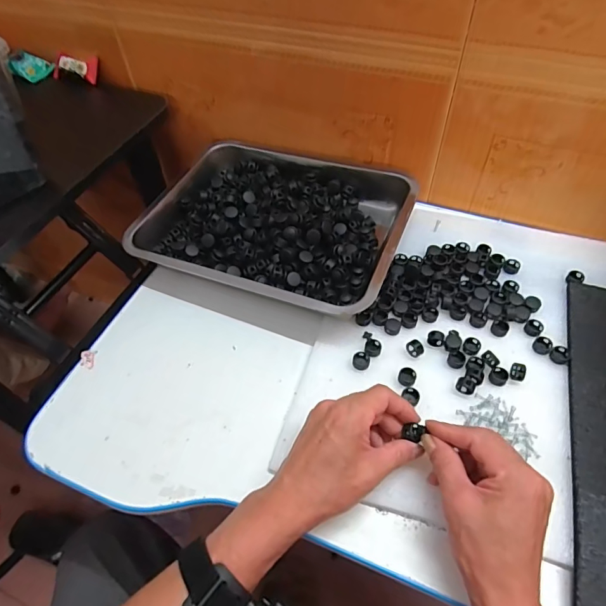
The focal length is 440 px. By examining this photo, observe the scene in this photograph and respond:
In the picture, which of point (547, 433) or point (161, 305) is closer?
point (547, 433)

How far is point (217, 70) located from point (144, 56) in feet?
0.36

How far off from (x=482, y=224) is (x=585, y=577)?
0.39 m

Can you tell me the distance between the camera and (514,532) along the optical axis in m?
0.29

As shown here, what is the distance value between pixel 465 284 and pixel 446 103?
0.21 meters

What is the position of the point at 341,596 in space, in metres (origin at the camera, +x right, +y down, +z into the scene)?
(0.076, 0.573, 0.853)

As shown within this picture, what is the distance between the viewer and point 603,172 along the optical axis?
0.48 m

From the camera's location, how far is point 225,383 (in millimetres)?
454

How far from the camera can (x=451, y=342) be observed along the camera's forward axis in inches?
17.62

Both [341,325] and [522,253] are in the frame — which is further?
[522,253]

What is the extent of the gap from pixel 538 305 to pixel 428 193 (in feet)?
0.69

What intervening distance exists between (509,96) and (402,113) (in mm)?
117

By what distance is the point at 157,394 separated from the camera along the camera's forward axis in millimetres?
454

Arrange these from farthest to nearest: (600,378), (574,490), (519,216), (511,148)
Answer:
(519,216), (511,148), (600,378), (574,490)

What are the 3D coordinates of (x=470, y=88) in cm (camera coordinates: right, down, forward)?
(18.2, -23.4, 47.6)

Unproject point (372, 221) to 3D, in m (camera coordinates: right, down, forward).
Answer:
(0.088, -0.103, 0.553)

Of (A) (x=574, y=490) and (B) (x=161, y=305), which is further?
(B) (x=161, y=305)

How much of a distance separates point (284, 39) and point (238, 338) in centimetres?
35.9

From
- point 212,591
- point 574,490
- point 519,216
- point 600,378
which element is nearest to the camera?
point 212,591

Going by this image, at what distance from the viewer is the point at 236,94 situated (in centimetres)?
59.8

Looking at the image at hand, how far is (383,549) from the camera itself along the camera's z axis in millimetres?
356

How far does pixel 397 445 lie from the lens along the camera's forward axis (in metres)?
0.37

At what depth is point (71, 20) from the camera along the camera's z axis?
619mm
